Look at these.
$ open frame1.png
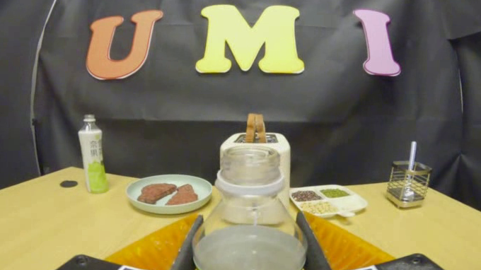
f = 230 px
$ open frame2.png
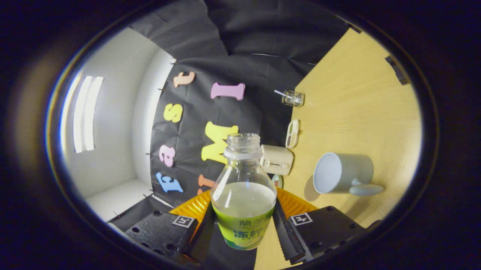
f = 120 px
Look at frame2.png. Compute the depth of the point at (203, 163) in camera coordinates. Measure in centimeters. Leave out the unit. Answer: 88.0
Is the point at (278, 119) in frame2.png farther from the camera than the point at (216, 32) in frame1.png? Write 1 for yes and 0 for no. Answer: 1
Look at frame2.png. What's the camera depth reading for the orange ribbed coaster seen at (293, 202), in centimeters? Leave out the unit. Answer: 8.8
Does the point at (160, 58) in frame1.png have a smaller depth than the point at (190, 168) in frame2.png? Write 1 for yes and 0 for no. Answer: 1
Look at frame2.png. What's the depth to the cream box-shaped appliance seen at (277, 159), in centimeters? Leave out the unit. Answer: 51.4
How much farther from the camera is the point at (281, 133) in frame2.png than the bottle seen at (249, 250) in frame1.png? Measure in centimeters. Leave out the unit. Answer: 72.7
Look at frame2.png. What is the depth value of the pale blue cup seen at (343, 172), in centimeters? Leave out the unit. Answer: 11.5
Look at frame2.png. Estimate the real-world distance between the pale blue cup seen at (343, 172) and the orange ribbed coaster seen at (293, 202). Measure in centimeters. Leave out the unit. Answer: 9.6
